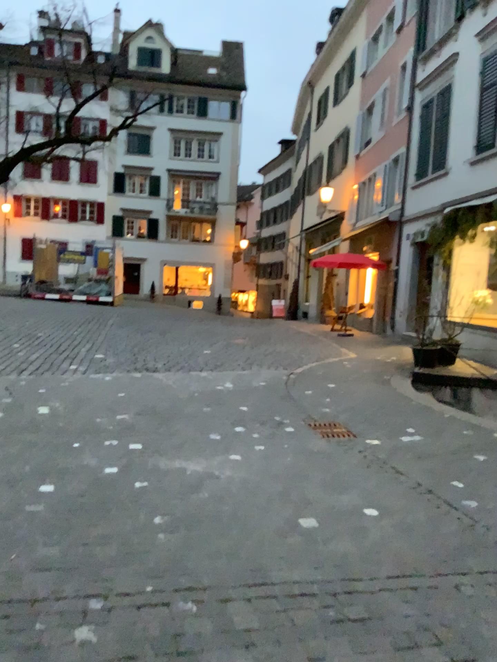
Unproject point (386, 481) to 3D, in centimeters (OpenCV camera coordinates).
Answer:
(103, 117, 403)

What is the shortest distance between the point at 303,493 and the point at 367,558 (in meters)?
0.89

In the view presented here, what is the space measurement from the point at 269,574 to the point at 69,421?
2827 mm

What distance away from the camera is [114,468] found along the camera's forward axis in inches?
151

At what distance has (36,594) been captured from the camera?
7.35 ft

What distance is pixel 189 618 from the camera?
2166mm

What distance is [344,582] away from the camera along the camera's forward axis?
2.55 m

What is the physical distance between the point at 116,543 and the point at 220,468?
140 cm

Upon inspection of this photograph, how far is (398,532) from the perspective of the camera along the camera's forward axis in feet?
10.3

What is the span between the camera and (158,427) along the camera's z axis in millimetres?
4965

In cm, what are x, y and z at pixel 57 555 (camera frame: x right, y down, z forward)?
(-90, 109, 256)

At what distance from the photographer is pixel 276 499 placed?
3.52 m

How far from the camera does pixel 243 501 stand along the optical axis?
3.43 meters

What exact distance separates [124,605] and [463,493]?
8.57 ft

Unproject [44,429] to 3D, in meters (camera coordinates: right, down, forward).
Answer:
(-1.70, 0.88, 4.54)

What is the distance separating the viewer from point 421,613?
2350 mm
